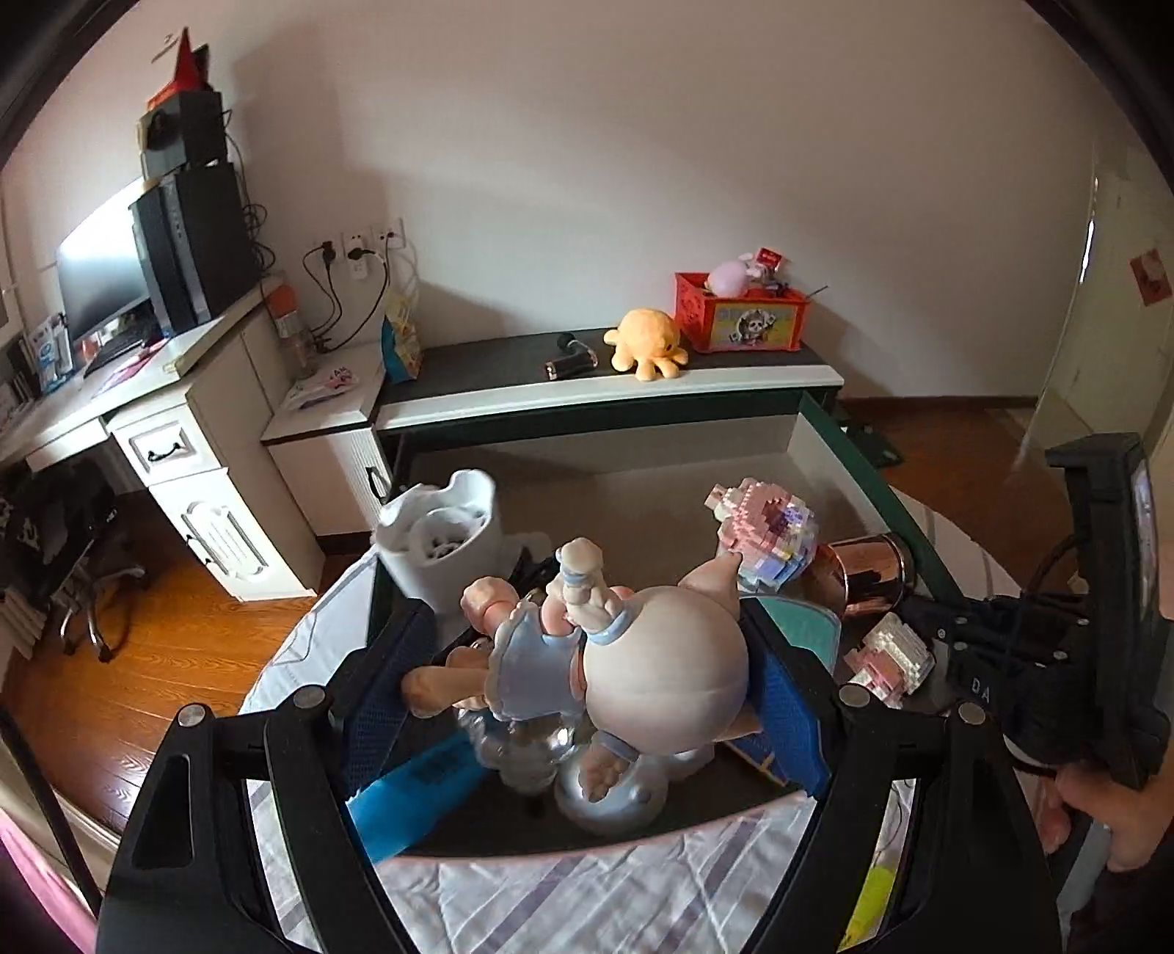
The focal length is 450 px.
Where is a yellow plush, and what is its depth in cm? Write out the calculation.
Position in the image: (646, 339)
Opposite edges: (633, 309), (655, 377)
Span in pixels = √((655 - 633)² + (377 - 309)²) = 71 px
Actual span ≈ 16.9 cm
Depth = focal length × actual span / span in pixels = 450 × 16.9 / 71 = 107.1 cm
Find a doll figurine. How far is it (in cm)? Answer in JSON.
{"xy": [658, 674], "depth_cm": 7.6}
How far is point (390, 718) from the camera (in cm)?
7.8
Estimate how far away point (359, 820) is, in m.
0.10
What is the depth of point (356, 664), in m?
0.08
